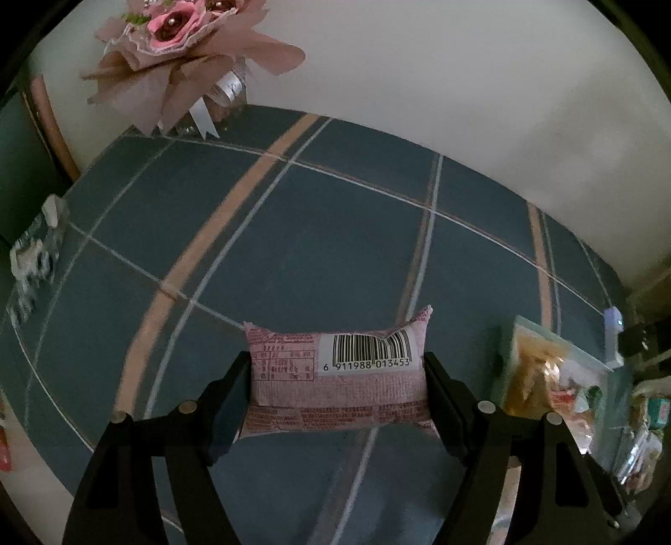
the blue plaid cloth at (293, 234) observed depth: 271 millimetres.
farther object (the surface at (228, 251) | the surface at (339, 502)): The surface at (228, 251).
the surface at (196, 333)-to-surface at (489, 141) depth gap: 108 millimetres.
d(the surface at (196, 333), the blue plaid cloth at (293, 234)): 143 millimetres.
